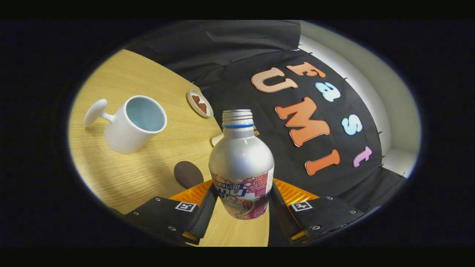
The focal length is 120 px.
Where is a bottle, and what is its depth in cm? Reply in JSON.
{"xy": [241, 162], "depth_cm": 9.8}
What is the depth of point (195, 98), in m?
0.523
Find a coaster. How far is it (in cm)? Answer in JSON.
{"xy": [188, 174], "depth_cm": 27.0}
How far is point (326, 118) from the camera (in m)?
0.677
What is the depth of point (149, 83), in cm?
24.2
